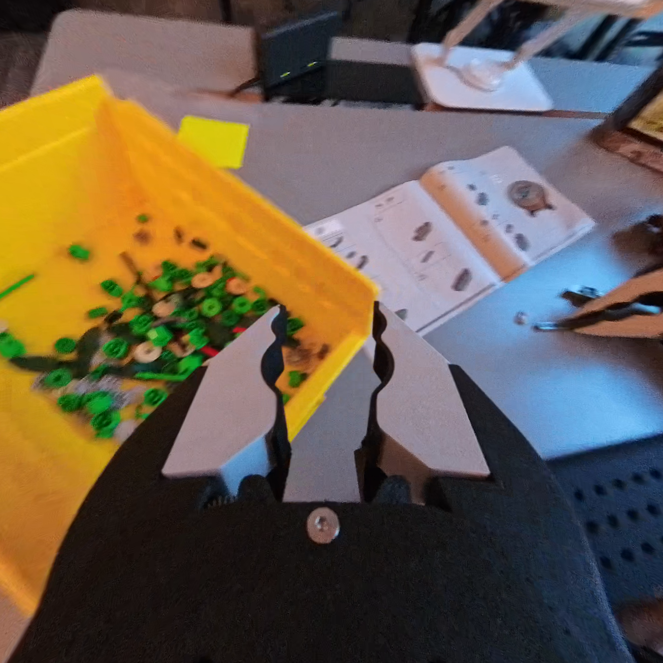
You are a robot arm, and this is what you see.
### Tell me the distance between the camera and point 652,635.
23.8 centimetres

### i need the depth for point 476,29
188.1 centimetres

### Can you tell me whether point 444,448 or point 598,268 is closer to the camera?
point 444,448

### I want to know how far point 229,492 is from the camera.
6.6 centimetres

### For this image, is the camera closer to point 40,223 or not, when compared with point 520,285? Return a boolean.
true

### In three-dimensional space, how far apart are point 40,223 and point 476,29?
283.3 centimetres

### If you measured straight from point 652,635 to point 520,285 with a ruler, what would you get?
33.4 centimetres

